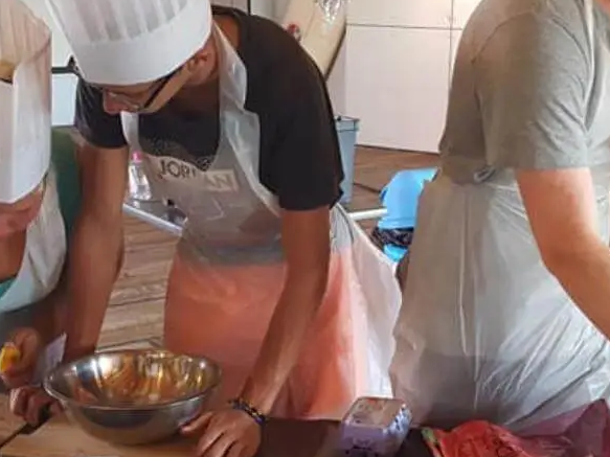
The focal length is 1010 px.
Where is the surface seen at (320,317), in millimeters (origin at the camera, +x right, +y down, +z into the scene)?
(28, 159, 1794)

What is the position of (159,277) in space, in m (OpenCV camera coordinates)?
(-0.60, 0.20, 4.16)

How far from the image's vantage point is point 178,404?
4.43ft

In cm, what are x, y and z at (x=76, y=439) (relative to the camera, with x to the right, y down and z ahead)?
(-32, 29, 140)

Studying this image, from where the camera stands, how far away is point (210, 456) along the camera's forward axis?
1322 millimetres

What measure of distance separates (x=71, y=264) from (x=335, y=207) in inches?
18.6

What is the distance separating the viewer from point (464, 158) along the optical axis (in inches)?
57.5

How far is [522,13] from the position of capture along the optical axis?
125 cm

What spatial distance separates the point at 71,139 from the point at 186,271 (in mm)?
315

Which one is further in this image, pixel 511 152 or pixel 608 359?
pixel 608 359

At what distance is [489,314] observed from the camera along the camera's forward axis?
1497 millimetres

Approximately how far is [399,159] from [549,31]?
4.46 m

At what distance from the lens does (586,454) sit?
127cm

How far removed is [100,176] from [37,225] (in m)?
0.15

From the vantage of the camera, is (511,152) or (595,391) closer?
(511,152)

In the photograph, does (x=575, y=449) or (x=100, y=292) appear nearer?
(x=575, y=449)

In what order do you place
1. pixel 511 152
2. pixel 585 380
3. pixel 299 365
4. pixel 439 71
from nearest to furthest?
pixel 511 152 → pixel 585 380 → pixel 299 365 → pixel 439 71

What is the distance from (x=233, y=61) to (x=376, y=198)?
325 cm

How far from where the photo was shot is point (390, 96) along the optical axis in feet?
19.3

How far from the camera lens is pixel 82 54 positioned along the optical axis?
1.43 m

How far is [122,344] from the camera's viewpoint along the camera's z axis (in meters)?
3.48

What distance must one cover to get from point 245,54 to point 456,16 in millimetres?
4145

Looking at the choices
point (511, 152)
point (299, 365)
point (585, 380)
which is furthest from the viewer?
point (299, 365)
